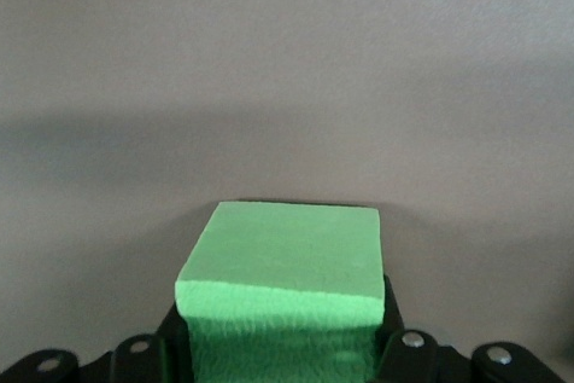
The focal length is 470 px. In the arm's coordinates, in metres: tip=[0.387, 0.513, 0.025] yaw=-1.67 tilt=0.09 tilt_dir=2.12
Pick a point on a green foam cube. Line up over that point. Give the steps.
Green foam cube: at (282, 318)
Where the gripper would land: (289, 295)
Offset right in the picture ≈ 0.003 m
Offset up in the picture ≈ 0.015 m, ignoring height (the point only appears below the landing spot because of the viewpoint)
Picture right, in the arm's axes = (cos(yaw), sin(yaw)) = (cos(-1.67), sin(-1.67)) = (-0.099, -0.995)
Picture up, in the arm's axes = (-sin(yaw), cos(yaw)) = (0.995, -0.099)
Move = offset right · picture right + offset up · picture up = 0.003 · (-0.099, -0.995) + 0.015 · (0.995, -0.099) = (0.015, -0.004) m
Goal = tip + move = (0.387, 0.513) + (0.015, -0.004) = (0.402, 0.509) m
Length of the move = √(0.015² + (-0.004)²) = 0.016 m
Lined up before moving (within 0.02 m)? 0.016 < 0.02, so yes
